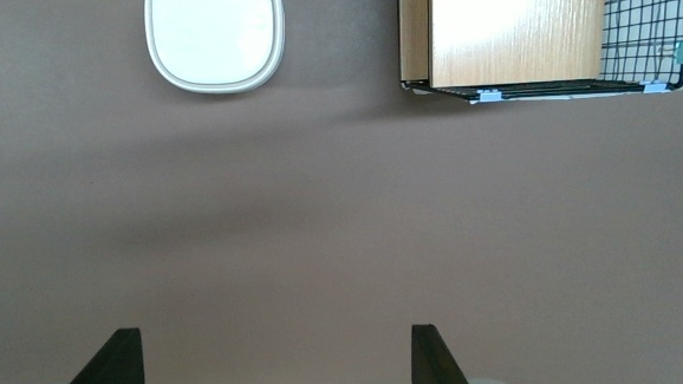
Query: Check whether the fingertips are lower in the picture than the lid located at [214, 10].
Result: Yes.
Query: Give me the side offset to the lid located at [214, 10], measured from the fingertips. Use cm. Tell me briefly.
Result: About 8.2 cm left.
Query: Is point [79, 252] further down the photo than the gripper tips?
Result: No.
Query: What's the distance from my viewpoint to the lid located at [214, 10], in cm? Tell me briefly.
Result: Maybe 42.9 cm.
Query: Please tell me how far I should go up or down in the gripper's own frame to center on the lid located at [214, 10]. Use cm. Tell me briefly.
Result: 16.3 cm up in the tool frame.
